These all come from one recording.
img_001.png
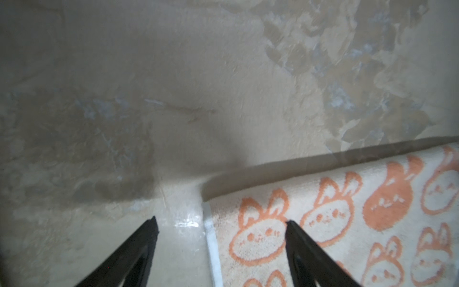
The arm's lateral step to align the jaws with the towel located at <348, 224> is 114 mm to the right.
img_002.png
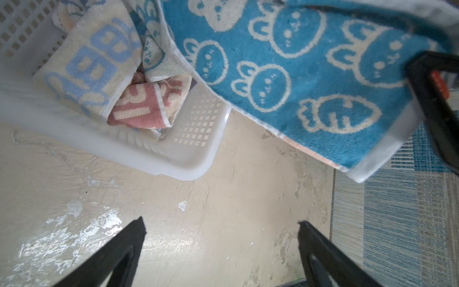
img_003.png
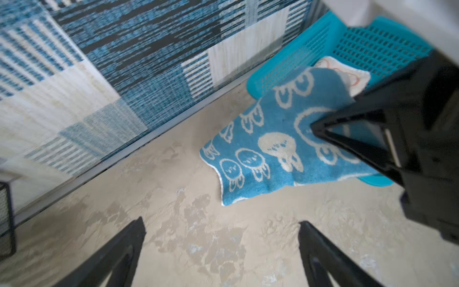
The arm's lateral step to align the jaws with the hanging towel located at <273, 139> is 66 mm to the right.
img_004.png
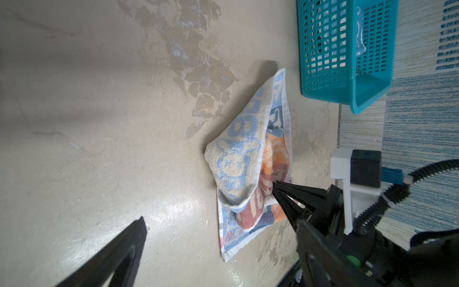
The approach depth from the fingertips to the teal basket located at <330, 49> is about 257 mm.
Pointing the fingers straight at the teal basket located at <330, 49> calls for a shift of 199 mm to the right and 92 mm up.
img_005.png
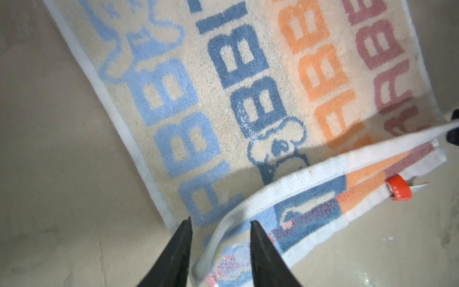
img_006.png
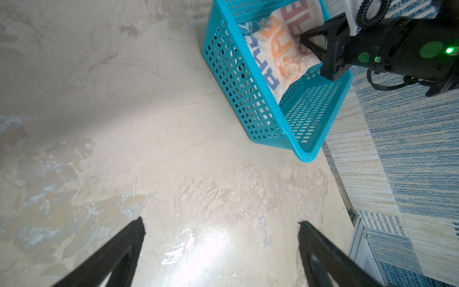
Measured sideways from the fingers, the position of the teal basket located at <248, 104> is 46 mm to the right.
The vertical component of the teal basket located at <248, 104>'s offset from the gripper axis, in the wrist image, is 20 mm up.
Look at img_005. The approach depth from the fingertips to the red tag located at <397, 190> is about 48 mm.
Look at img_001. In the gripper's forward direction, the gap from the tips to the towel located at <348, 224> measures 32 mm.
